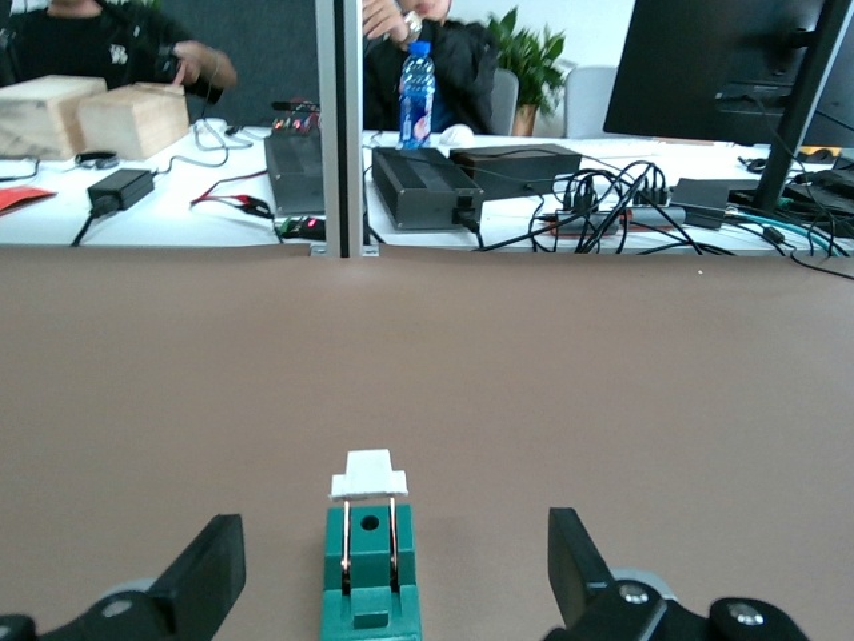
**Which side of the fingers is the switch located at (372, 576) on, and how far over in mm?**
Left 15mm

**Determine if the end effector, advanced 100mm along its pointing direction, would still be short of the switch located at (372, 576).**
Nope

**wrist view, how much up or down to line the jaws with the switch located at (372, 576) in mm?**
Down 53mm

